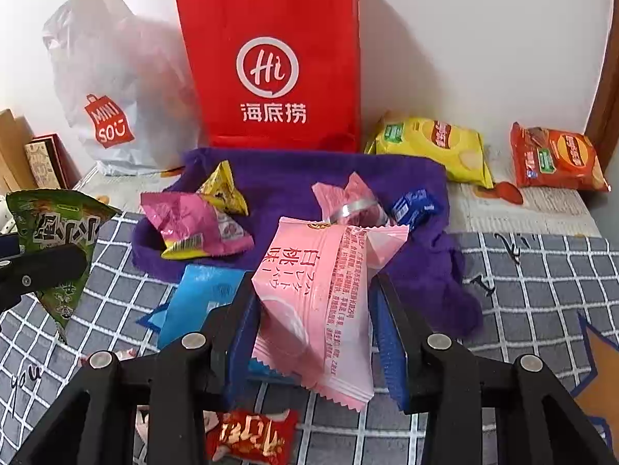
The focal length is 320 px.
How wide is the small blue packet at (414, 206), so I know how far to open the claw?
0.051 metres
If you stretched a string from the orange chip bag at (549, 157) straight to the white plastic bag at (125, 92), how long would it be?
0.641 metres
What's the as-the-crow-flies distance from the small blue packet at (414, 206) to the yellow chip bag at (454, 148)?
0.148 metres
